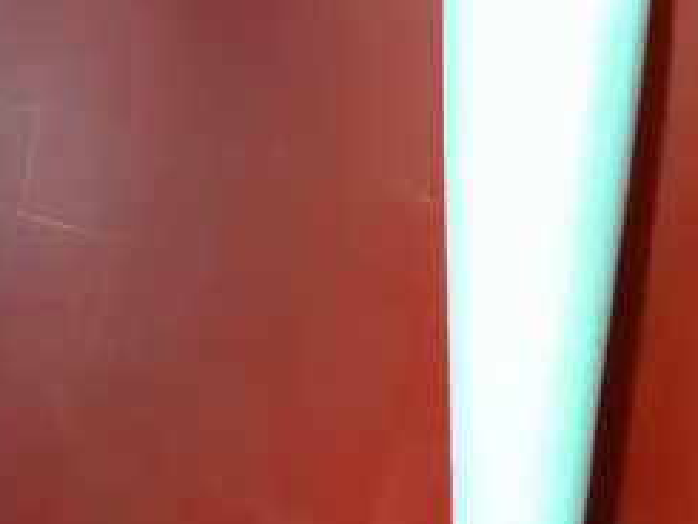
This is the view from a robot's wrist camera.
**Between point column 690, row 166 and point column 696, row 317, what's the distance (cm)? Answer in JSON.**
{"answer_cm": 1.5}

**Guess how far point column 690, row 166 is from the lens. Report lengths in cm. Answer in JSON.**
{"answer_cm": 9.0}

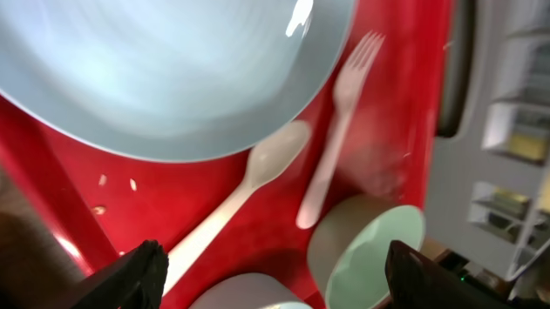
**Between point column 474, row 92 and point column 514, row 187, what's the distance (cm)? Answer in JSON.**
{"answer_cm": 9.5}

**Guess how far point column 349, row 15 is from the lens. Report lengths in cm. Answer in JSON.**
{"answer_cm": 16.6}

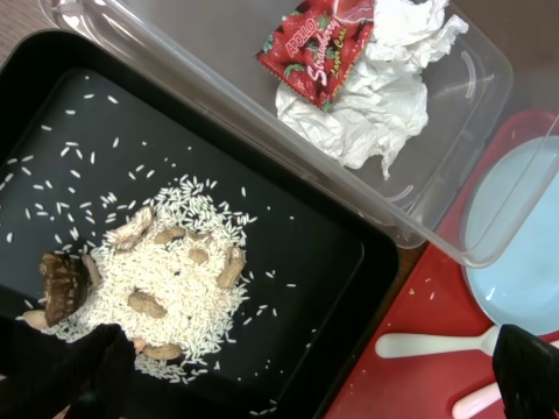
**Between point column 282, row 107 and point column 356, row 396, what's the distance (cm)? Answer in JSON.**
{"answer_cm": 24.7}

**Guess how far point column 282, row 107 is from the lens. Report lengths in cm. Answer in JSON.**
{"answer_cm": 26.0}

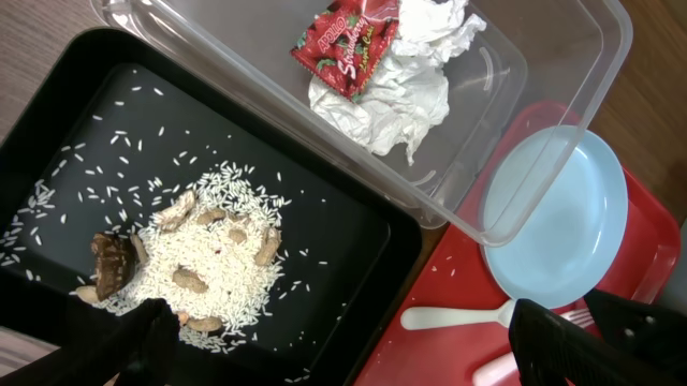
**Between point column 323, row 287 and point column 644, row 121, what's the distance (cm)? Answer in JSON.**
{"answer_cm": 41.1}

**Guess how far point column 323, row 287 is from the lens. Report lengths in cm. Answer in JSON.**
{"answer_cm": 29.9}

